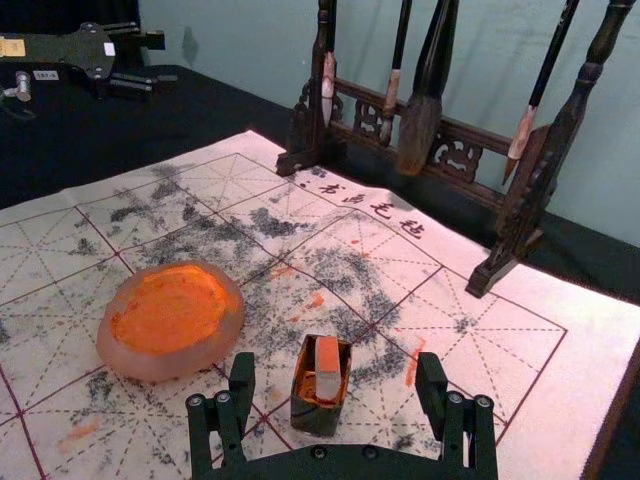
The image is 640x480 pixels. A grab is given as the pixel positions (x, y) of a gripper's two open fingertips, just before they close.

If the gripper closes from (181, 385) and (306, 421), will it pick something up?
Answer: No

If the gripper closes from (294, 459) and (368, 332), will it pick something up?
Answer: Yes

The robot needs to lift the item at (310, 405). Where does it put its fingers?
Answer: [[278, 372], [368, 391]]

